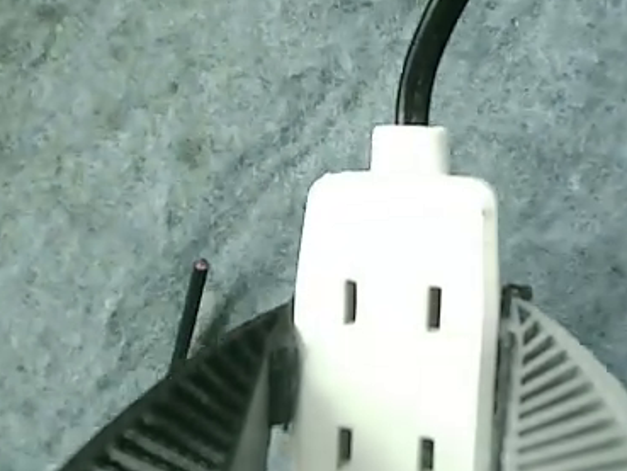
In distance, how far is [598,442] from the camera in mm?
93

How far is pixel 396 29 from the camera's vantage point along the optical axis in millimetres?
164

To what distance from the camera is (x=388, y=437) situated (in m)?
0.114

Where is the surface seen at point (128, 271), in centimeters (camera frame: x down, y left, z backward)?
(0.8, 4.4, -18.4)

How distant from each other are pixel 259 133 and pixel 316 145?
1.4 cm

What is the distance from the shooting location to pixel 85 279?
0.186 metres

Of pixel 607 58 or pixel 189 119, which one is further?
pixel 189 119

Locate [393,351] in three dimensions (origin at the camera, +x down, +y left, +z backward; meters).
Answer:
(0.017, -0.012, -0.115)

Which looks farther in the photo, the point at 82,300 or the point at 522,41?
the point at 82,300

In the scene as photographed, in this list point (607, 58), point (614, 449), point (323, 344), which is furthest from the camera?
point (607, 58)

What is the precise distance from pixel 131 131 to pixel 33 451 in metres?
0.083

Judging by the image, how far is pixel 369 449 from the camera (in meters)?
0.114

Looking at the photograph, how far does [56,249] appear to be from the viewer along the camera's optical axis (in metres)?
0.188

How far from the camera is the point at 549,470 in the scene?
9.0 cm

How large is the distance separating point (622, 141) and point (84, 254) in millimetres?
125

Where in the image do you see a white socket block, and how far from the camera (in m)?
(398, 381), 0.114 m

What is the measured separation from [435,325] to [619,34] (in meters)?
0.080

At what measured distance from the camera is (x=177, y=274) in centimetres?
18.1
